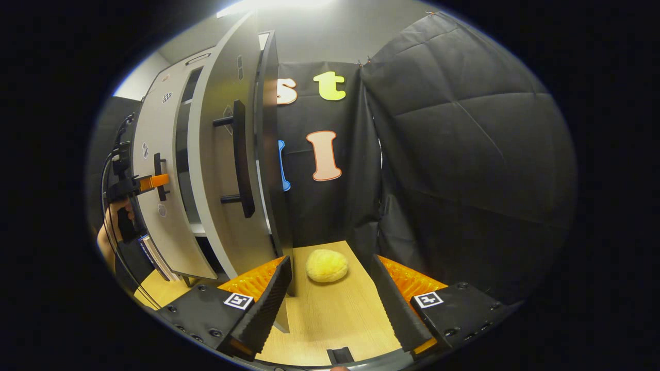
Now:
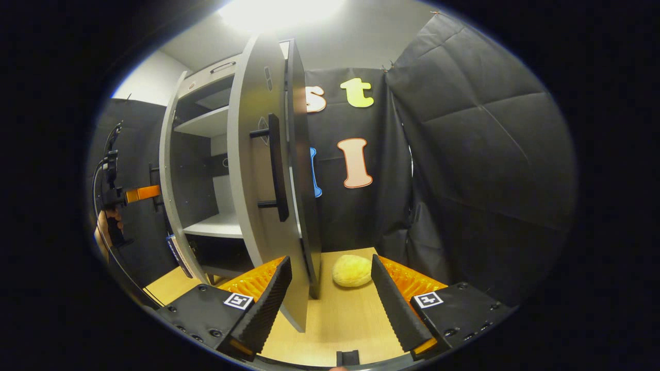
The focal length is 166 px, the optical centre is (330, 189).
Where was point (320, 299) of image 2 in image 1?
[297, 295]
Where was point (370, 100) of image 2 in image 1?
[342, 93]
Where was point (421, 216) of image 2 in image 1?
[391, 208]
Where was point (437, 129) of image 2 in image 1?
[409, 122]
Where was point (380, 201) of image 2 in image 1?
[349, 194]
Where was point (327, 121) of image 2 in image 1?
[297, 113]
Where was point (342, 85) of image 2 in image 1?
[315, 78]
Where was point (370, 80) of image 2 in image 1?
[344, 74]
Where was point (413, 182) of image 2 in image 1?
[382, 175]
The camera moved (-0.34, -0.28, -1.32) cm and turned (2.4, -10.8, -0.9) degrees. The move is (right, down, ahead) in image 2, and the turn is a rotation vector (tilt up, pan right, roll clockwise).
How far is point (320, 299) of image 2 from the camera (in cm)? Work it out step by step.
Match in image 1: (297, 295)
Lens distortion: too large to triangulate
Depth ≈ 50.0 cm
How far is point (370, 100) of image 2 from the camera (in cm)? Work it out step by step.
Match in image 1: (342, 93)
Lens distortion: too large to triangulate
Depth ≈ 99.8 cm
